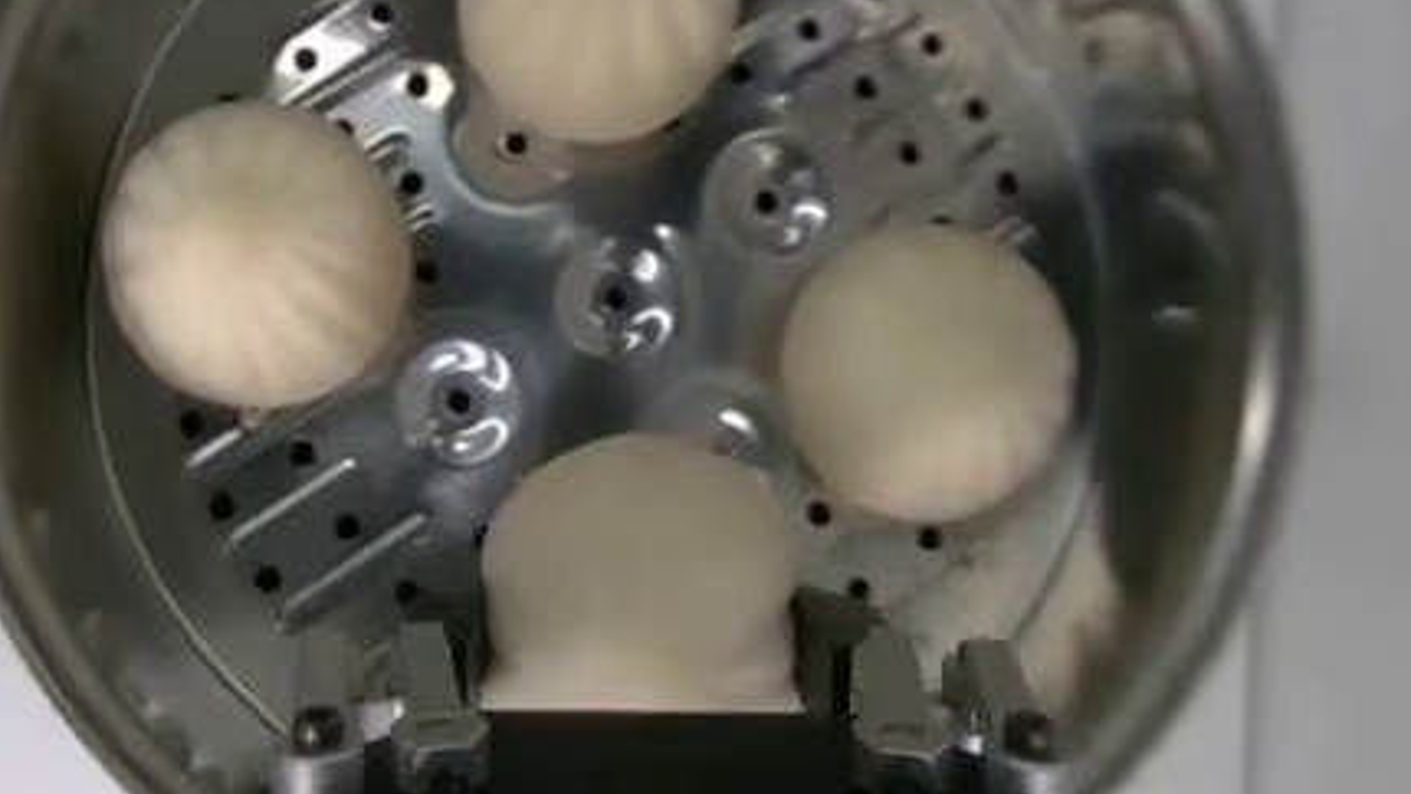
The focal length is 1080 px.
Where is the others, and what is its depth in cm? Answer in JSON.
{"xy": [254, 257], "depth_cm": 24.6}
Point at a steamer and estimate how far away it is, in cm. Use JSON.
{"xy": [21, 306], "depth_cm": 24.7}
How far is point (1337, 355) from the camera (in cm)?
45.1
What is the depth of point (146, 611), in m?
0.271
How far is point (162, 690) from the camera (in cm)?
24.6
